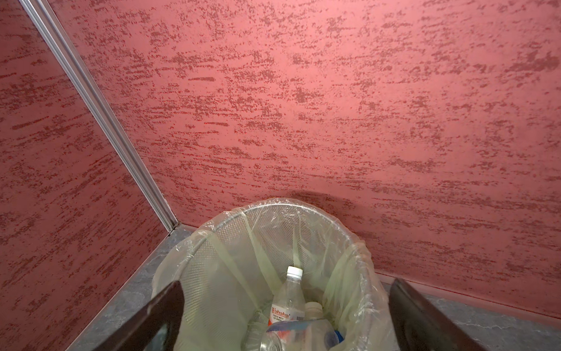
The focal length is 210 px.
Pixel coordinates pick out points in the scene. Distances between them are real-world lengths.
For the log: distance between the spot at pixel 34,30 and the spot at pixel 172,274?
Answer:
59 centimetres
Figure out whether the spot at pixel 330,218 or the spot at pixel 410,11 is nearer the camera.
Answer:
the spot at pixel 410,11
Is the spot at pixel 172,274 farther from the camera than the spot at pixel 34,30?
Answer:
no
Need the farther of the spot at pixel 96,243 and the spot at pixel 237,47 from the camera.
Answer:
the spot at pixel 96,243
